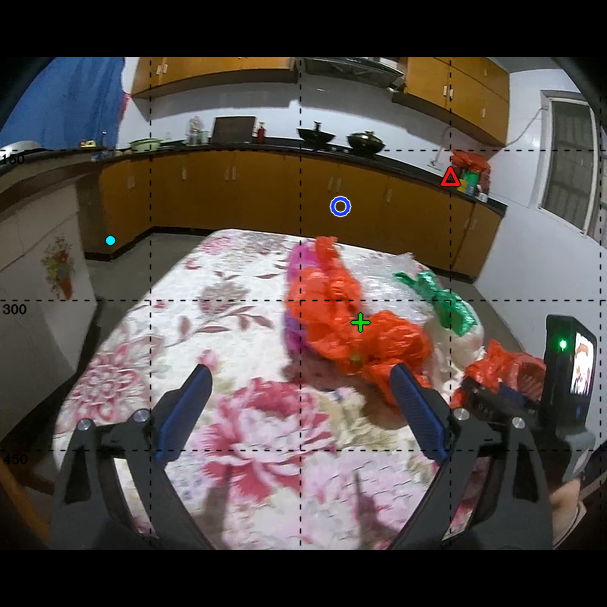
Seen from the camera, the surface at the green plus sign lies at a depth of 0.21 m.
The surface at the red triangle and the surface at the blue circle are 1.30 m apart.
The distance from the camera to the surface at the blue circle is 1.57 m.
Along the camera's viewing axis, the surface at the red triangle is 1.68 m out.
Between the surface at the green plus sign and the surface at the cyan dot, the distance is 1.82 m.
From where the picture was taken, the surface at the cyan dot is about 1.22 m away.
